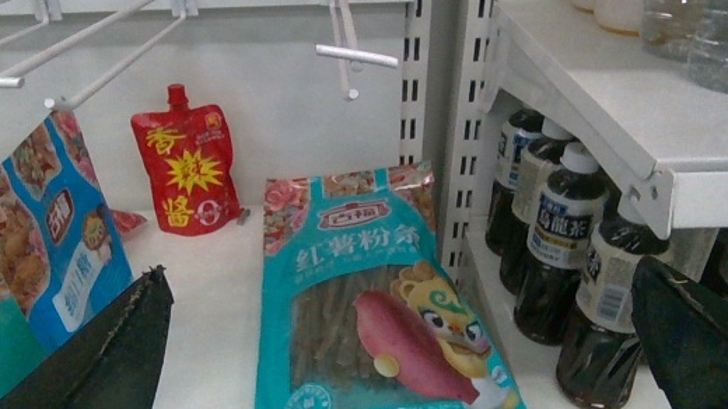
(1) from the fingertips, is the dark cola bottle located at x=573, y=195 under 800 mm away
Solution: Yes.
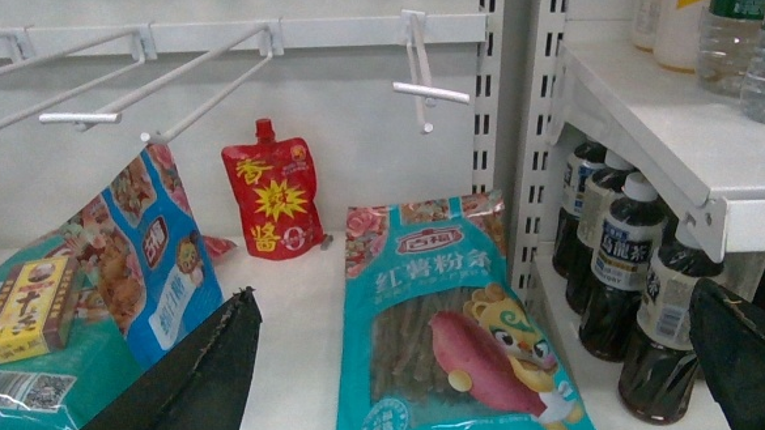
(2) from the fingertips, is the teal noodle packet located at x=459, y=401 under 200 mm away
Solution: No.
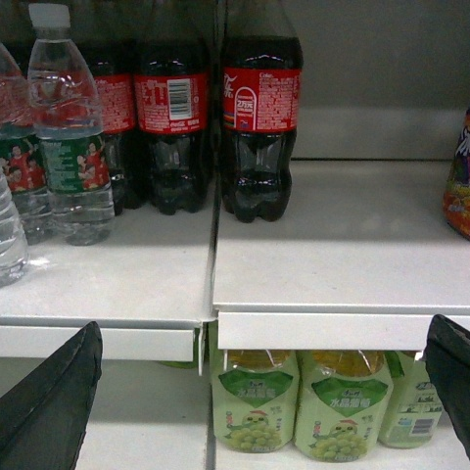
(3) from the fingertips, is the dark cola bottle located at x=262, y=56 under 500 mm away
Solution: Yes.
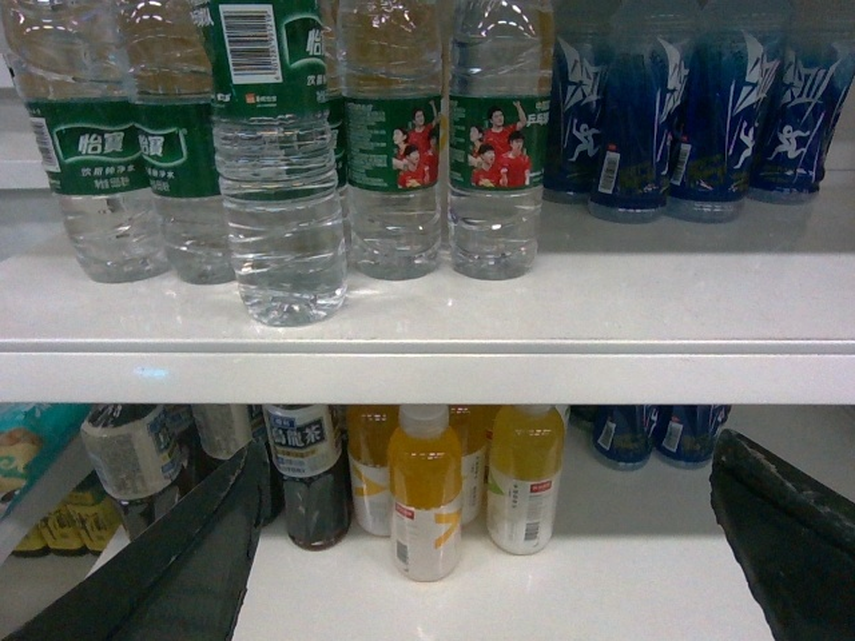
(4) from the fingertips, is the yellow juice bottle located at x=425, y=481 under 200 mm away
Solution: No.
